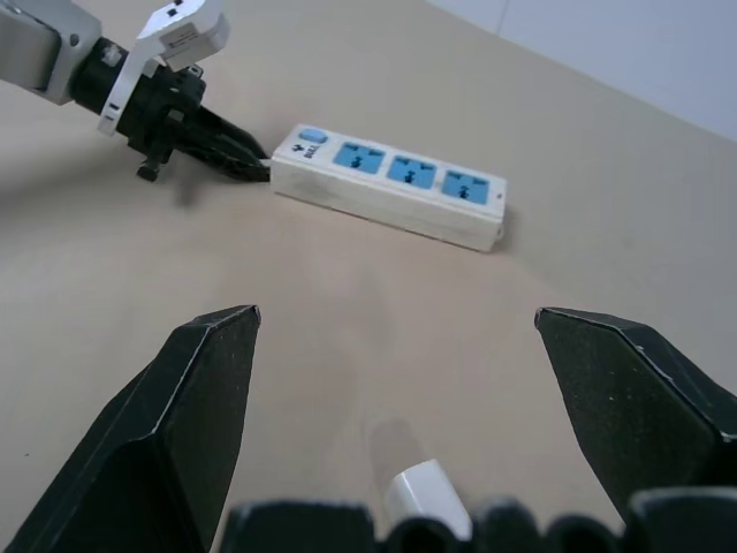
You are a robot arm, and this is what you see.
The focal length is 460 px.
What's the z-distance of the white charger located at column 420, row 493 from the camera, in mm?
186
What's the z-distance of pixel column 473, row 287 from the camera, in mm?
315
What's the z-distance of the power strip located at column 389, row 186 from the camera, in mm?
334
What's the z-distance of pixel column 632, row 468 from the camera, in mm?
71
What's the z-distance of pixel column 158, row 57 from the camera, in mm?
293
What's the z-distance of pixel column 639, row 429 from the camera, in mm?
69
